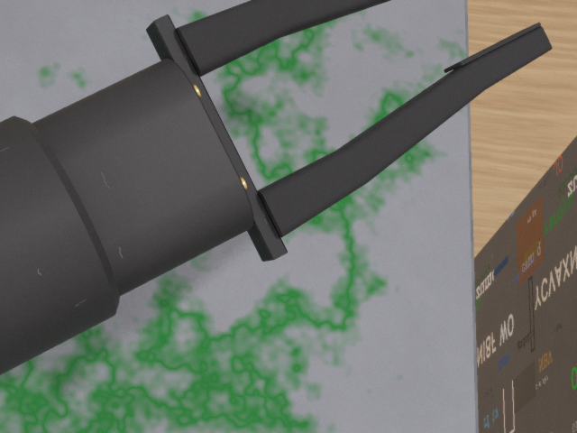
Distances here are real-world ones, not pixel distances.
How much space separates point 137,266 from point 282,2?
103 millimetres

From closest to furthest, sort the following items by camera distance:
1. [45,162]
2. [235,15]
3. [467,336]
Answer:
1. [45,162]
2. [235,15]
3. [467,336]

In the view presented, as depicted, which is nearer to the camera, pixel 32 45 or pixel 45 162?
pixel 45 162

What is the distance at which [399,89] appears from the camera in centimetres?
79.0

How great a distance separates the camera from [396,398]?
0.730 meters

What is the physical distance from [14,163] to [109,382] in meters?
0.200

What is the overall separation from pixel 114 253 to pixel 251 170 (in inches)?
8.74

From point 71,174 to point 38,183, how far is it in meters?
0.020

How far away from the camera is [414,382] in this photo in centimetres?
73.5

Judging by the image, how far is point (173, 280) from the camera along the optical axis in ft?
2.395

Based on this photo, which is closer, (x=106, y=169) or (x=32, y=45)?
(x=106, y=169)

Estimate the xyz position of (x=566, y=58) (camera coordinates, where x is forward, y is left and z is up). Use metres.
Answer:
(1.698, -0.279, 0.159)

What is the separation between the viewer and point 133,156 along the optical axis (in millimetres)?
545

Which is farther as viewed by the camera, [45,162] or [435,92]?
[435,92]

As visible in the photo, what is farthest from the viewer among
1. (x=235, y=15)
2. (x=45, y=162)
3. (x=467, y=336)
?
(x=467, y=336)

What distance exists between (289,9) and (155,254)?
9.6 centimetres

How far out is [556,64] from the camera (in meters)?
1.692

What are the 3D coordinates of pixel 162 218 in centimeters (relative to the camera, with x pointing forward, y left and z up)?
(54.6, 4.1, -0.1)

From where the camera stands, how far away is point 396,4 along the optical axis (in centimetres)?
80.8

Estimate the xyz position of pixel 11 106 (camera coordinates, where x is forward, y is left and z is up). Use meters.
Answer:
(0.746, 0.122, 0.048)

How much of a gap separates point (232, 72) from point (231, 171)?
0.229 meters

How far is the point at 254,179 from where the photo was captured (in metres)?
0.757

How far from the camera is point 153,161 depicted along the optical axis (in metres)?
0.547
